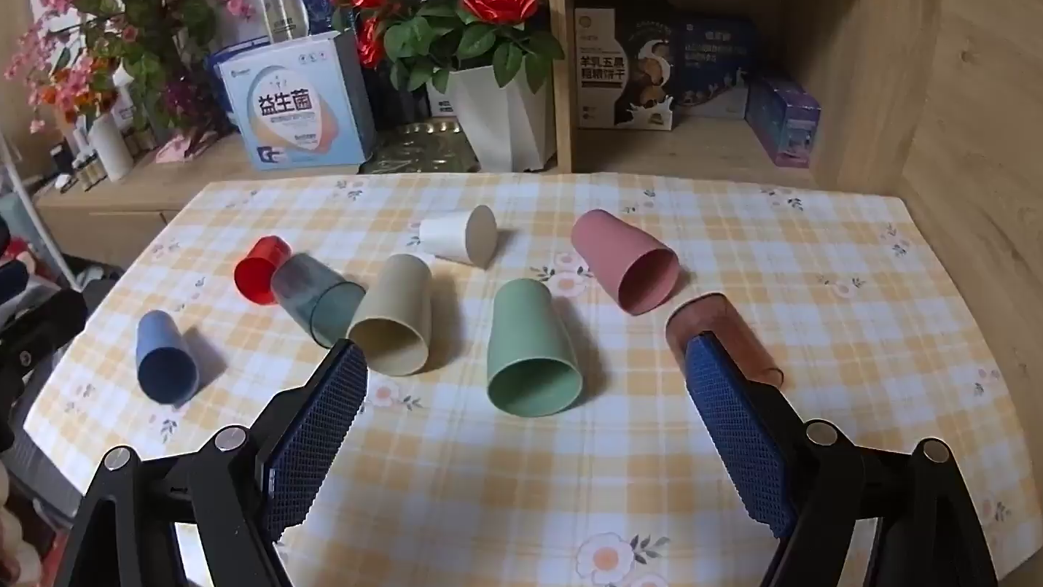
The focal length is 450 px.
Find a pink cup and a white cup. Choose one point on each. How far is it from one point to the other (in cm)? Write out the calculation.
Pink cup: at (626, 263), depth ≈ 38.3 cm
White cup: at (461, 236), depth ≈ 45.1 cm
Gap in the image plane ≈ 15.3 cm
Depth gap = 45.1 - 38.3 = 6.8 cm
Distance = sqrt(gap in the image plane^2 + depth gap^2) = sqrt(15.3^2 + 6.8^2) = 16.7 cm
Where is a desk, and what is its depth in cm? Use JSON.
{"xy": [785, 269], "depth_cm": 44.5}
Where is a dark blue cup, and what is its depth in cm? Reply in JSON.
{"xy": [163, 360], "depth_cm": 37.0}
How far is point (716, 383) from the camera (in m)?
0.093
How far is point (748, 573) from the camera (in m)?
0.210
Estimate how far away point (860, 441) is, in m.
0.268
